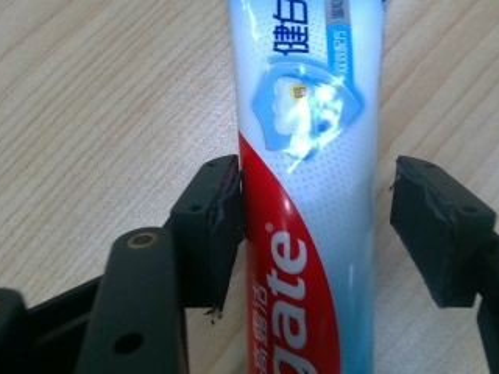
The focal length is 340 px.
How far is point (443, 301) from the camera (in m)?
0.078
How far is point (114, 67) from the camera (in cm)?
11.9
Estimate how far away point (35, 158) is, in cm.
11.9
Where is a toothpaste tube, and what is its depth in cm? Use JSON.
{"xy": [306, 41], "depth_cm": 7.9}
